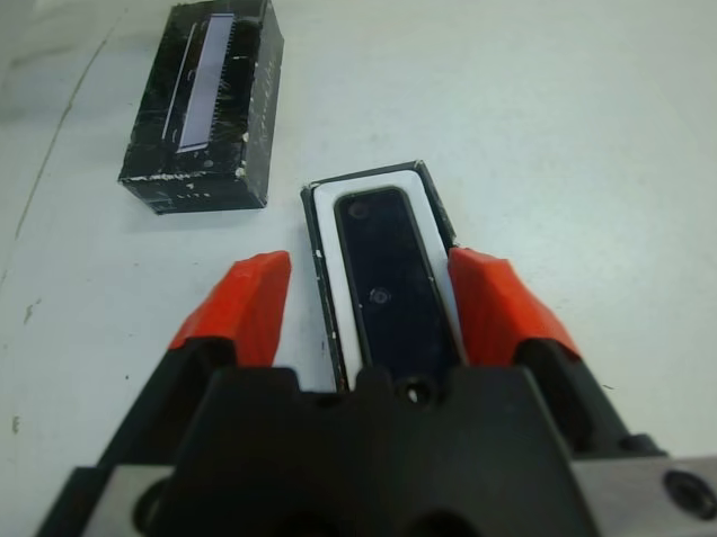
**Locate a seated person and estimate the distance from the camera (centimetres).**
seated person not visible

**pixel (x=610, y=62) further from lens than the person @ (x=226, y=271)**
not found

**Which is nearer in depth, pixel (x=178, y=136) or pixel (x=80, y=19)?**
pixel (x=178, y=136)

